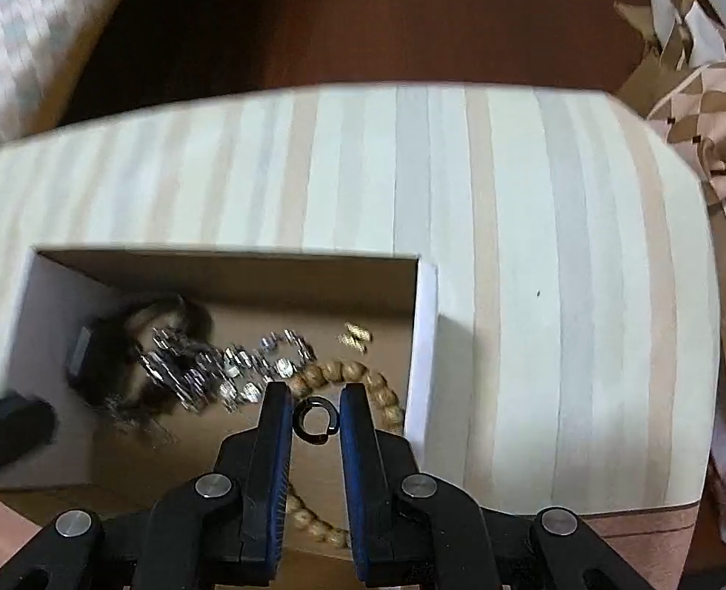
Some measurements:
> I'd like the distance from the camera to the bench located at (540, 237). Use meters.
0.201 meters
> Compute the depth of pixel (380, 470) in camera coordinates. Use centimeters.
8.2 centimeters
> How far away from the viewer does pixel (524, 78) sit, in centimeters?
74.0 centimeters
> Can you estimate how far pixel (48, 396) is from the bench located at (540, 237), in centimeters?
24.9 centimeters
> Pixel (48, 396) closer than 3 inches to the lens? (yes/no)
no
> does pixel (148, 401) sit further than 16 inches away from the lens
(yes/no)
no
